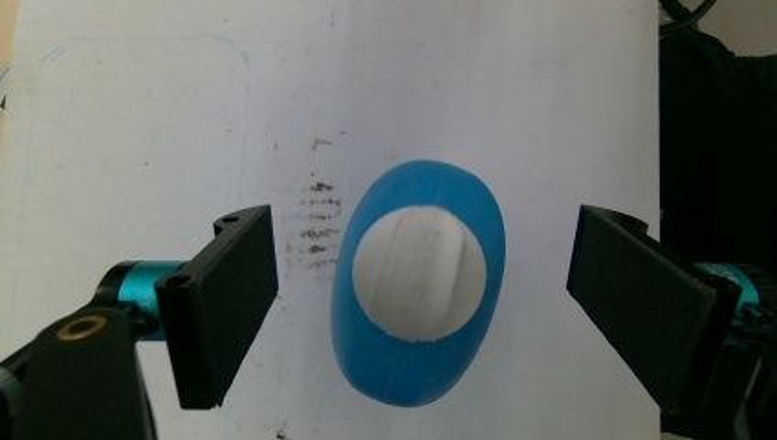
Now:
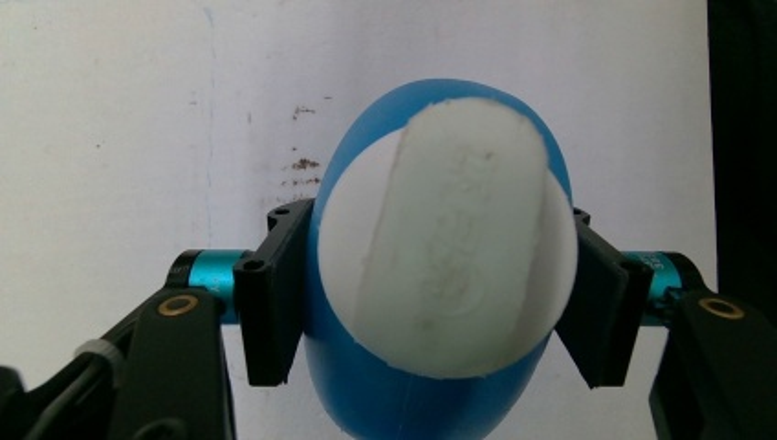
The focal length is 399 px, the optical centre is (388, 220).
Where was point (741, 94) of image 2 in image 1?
[700, 138]
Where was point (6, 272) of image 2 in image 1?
[64, 266]
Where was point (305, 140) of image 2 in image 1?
[322, 166]
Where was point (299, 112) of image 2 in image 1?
[318, 143]
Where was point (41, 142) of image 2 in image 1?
[98, 157]
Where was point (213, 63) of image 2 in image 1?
[247, 98]
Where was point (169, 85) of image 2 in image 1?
[209, 115]
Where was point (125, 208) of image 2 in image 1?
[167, 217]
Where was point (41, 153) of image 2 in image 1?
[98, 167]
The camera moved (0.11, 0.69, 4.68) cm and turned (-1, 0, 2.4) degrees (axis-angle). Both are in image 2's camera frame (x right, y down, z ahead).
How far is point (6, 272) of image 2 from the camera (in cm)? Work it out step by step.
In image 1: (64, 266)
Lens distortion: small
Without the rotation = (64, 266) rotated by (1, 0, -2.4) degrees = (67, 272)
Shift in x = 67 - 6 = 61 px
Pixels from centre = 67 - 388 = -321 px
Depth = (focal length * move right - pixels from centre * move ahead) / shift = (399 * 0.11 - (-321) * 4.68) / 61 = (43.89 - (-1502.28)) / 61 = 1546.17 / 61 = 25.3 cm
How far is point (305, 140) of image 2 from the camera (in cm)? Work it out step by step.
In image 1: (322, 166)
Lens distortion: small
Without the rotation = (322, 166) rotated by (1, 0, -2.4) degrees = (319, 162)
Shift in y = 162 - 140 = 22 px
Pixels from centre = 162 - 220 = -58 px
Depth = (focal length * move down - pixels from centre * move ahead) / shift = (399 * 0.69 - (-58) * 4.68) / 22 = (275.31 - (-271.44)) / 22 = 546.75 / 22 = 24.9 cm
